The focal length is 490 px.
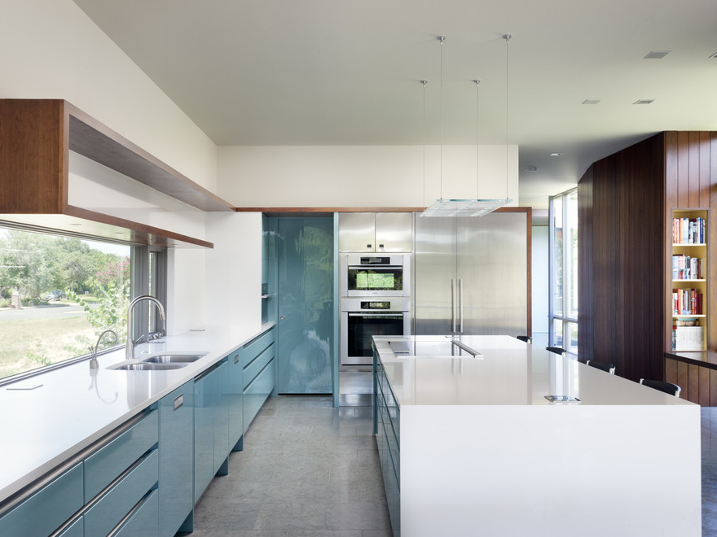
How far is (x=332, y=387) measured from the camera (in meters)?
5.70

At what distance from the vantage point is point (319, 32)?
2995mm

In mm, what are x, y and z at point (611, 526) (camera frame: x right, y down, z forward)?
(1052, 1073, 2049)

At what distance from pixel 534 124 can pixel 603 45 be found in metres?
1.62

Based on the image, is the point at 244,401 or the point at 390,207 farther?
the point at 390,207

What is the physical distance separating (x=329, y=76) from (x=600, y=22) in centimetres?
179

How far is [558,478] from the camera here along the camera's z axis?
205 centimetres

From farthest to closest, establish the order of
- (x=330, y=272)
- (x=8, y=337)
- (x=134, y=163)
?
(x=330, y=272) > (x=134, y=163) > (x=8, y=337)

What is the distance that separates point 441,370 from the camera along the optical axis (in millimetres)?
2802

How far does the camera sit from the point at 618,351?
20.1 feet

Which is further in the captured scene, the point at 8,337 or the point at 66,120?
the point at 8,337

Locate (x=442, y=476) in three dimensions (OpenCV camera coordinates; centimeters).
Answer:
(35, 87, 205)

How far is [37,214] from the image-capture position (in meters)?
1.86

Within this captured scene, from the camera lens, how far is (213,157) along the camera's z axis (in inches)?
214

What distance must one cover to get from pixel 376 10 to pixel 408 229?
8.81ft

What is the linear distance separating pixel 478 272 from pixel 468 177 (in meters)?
1.12

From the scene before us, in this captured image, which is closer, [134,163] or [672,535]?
[672,535]

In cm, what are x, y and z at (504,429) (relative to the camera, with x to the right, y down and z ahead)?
(61, 67, 205)

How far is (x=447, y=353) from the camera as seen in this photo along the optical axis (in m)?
3.44

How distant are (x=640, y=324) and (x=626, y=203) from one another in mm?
1451

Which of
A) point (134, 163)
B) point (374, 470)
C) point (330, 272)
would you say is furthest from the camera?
point (330, 272)

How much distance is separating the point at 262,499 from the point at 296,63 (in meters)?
2.92

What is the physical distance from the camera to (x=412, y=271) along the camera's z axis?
5.16 metres
